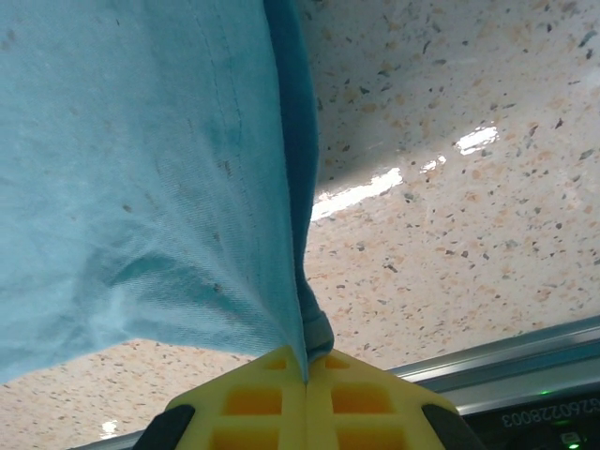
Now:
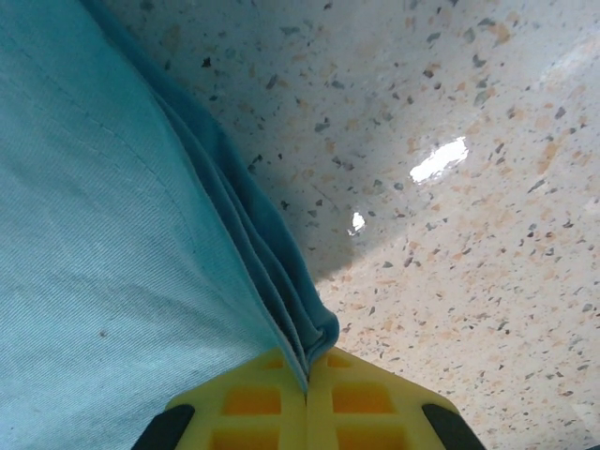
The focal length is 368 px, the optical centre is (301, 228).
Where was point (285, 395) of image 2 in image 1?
on the gripper
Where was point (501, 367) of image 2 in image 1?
[559, 124]
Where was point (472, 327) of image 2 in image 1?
[549, 28]
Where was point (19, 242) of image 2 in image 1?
out of view
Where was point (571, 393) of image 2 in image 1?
out of view
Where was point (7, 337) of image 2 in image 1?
out of view
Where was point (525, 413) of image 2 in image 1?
[557, 226]
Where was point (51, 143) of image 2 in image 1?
out of view
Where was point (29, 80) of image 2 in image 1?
out of view
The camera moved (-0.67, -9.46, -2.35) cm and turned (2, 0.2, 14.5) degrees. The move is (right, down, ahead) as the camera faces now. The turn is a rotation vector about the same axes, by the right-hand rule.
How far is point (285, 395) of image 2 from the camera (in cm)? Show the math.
Match in image 1: it moves with the camera, so can't triangulate
Depth ≈ 6.7 cm
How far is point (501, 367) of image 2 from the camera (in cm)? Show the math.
Match in image 1: (559, 124)
Lens distortion: small
Without the rotation = (559, 124) rotated by (-2, -0.2, -14.5) degrees = (522, 78)
Disparity in y = 78 − 367 = -289 px
Pixels from centre = 78 − 228 = -150 px
Depth = (focal length × move down − pixels from centre × move ahead) / disparity = (368 × (-9.46) − (-150) × (-2.35)) / (-289) = (-3481.28 − 352.5) / (-289) = -3833.78 / (-289) = 13.3 cm
